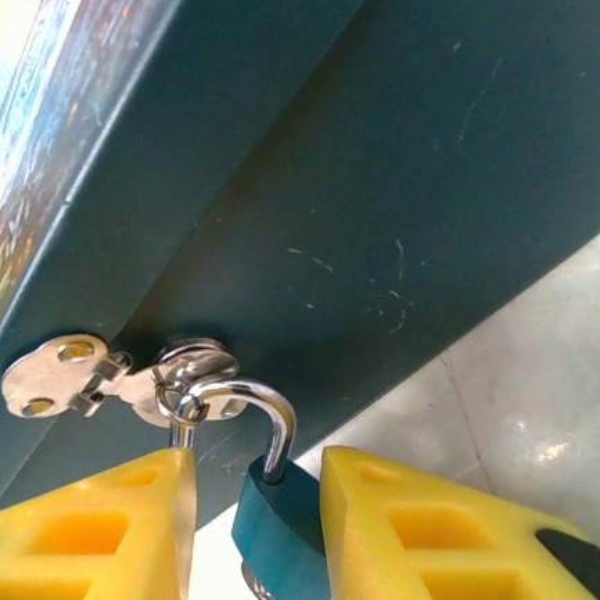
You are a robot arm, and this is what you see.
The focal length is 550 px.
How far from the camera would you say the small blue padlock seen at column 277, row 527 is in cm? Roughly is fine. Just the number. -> 9
